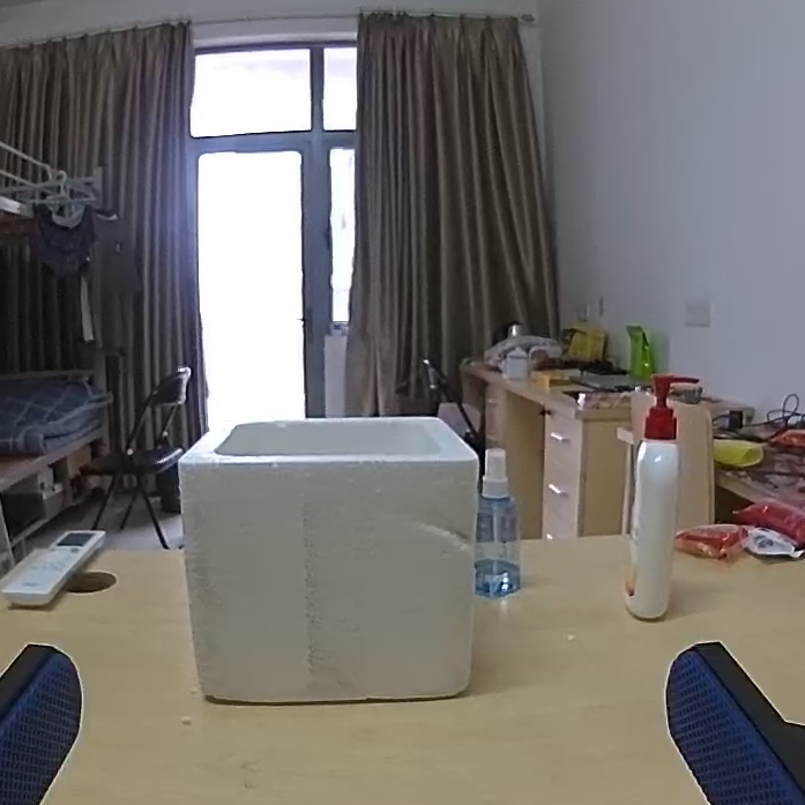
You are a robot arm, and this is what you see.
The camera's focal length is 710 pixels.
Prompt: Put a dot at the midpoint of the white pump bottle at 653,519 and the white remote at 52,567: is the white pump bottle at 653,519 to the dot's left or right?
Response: right

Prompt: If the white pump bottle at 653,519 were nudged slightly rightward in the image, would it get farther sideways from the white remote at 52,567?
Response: yes

